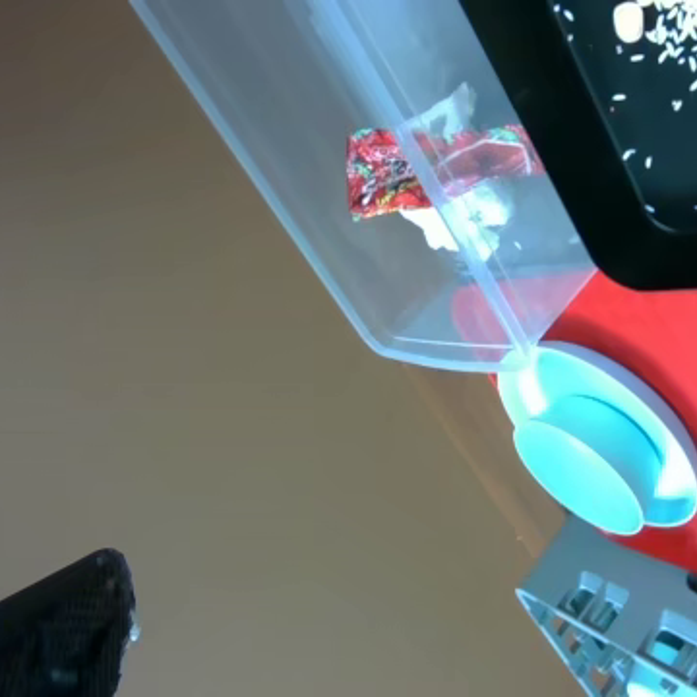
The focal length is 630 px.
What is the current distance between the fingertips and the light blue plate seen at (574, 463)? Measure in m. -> It measures 0.380m.
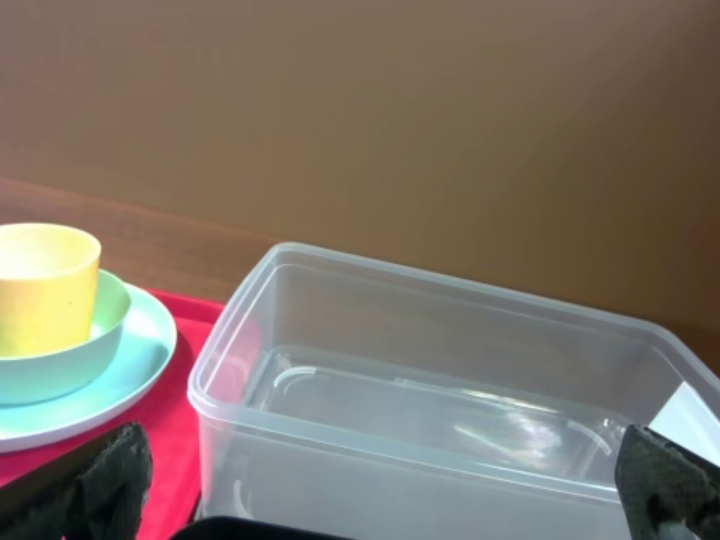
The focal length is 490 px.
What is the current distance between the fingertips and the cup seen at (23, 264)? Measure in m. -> It measures 0.312m.
